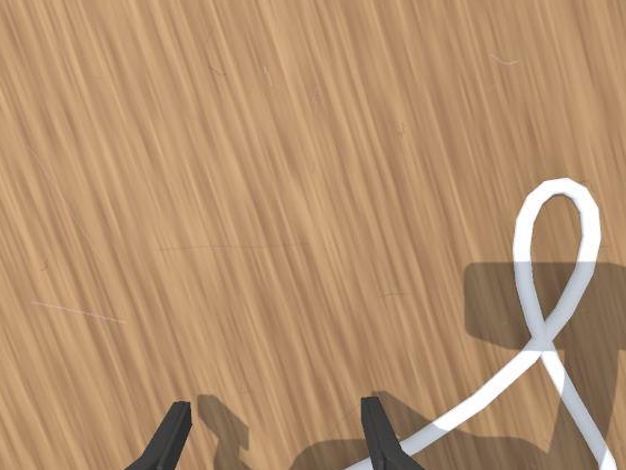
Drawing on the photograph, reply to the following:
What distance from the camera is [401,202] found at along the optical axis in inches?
6.45

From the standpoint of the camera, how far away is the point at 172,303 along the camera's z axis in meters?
0.168

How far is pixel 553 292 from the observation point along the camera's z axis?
0.169m

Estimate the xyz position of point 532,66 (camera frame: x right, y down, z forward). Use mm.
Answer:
(82, -64, 158)

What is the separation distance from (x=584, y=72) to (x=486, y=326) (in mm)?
104

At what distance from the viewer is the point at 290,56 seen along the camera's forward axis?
6.16 inches

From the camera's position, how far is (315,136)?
16.0 centimetres

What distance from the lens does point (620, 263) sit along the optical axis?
6.60 inches

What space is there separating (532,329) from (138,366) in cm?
16.0

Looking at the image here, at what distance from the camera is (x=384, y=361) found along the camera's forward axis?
17.2 cm

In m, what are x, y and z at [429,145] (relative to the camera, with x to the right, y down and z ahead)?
(0.045, -0.035, 0.161)

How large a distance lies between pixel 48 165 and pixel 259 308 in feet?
0.336

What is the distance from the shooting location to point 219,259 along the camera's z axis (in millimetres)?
166

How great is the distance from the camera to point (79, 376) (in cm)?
17.2

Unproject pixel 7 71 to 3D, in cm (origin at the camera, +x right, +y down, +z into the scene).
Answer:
(-12.0, -6.4, 15.6)

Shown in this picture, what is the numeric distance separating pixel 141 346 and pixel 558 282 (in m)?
0.171
